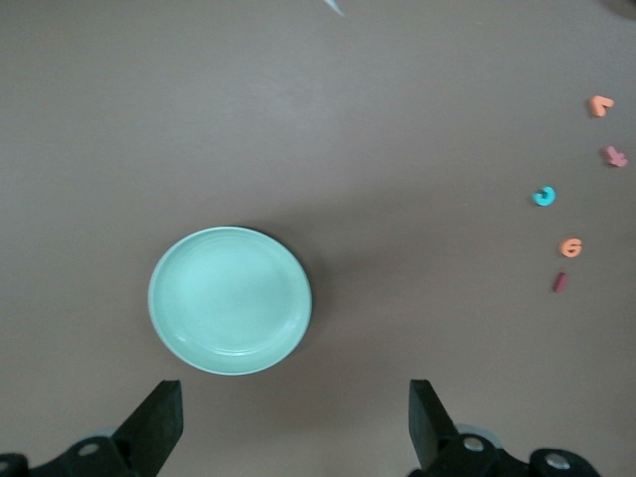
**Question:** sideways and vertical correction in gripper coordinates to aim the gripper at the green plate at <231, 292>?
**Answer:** left 10.6 centimeters and down 3.1 centimeters

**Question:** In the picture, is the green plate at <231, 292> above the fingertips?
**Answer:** yes

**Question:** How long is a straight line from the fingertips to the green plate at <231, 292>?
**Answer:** 34.6 centimeters

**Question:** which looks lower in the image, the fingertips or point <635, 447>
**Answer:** point <635, 447>

